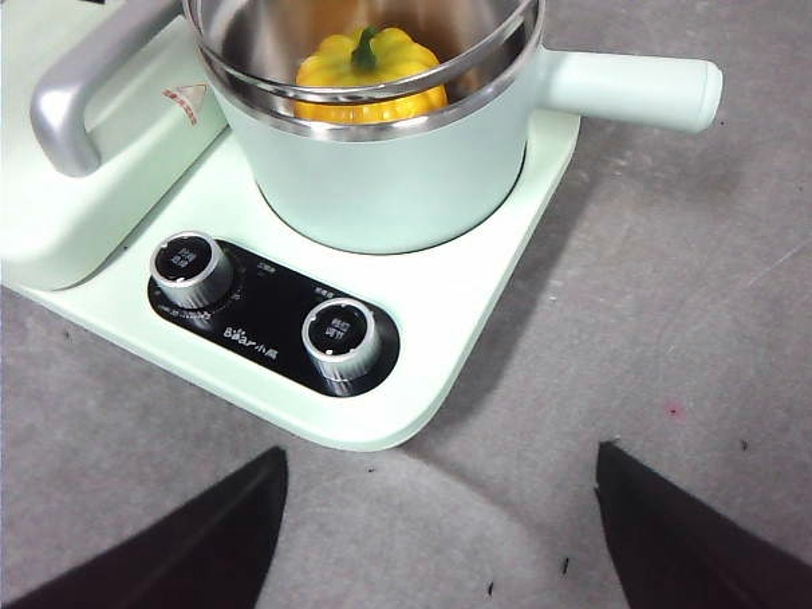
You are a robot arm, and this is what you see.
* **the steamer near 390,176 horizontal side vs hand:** left
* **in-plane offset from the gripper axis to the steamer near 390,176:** left 2 cm, up 4 cm
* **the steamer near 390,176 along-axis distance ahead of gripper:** 16 cm
